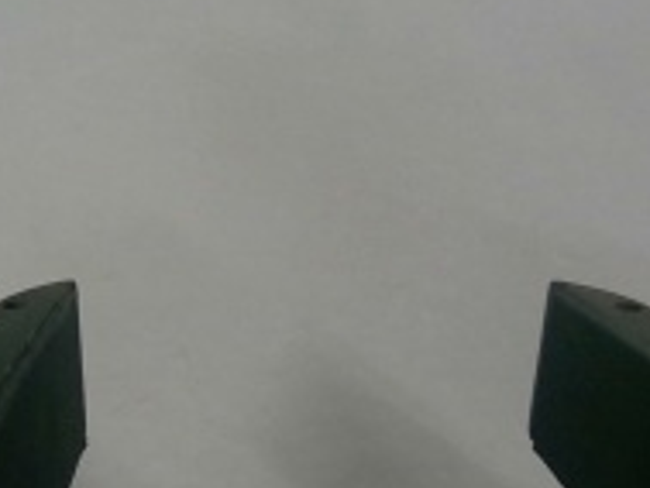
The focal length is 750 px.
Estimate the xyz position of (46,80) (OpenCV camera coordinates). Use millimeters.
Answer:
(-64, -37, 168)

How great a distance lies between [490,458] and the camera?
139mm

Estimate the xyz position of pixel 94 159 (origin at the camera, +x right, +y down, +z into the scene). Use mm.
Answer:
(-50, -18, 160)

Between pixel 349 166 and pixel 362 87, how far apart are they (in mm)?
20

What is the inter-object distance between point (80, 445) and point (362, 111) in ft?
0.336

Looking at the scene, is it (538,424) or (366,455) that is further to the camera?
(366,455)

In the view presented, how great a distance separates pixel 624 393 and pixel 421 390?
6.2cm

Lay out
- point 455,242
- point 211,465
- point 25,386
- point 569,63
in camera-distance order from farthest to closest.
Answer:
point 569,63 > point 455,242 > point 211,465 > point 25,386

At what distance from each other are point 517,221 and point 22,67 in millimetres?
115

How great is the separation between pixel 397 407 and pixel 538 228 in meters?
0.048

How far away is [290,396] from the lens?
0.463 ft

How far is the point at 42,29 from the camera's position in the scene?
0.174 m

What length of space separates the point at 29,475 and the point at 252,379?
72 mm

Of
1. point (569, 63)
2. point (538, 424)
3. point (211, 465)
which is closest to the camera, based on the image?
point (538, 424)

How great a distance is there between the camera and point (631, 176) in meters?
0.166

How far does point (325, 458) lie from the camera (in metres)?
0.137

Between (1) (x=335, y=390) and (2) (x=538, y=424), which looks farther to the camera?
(1) (x=335, y=390)

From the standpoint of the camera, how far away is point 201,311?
147 millimetres

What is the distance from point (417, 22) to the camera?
18.0cm

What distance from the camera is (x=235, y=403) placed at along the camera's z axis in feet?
0.459

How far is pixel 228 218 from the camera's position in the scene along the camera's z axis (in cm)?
15.6

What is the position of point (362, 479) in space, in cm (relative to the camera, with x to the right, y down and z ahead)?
(0.7, 4.3, 13.6)
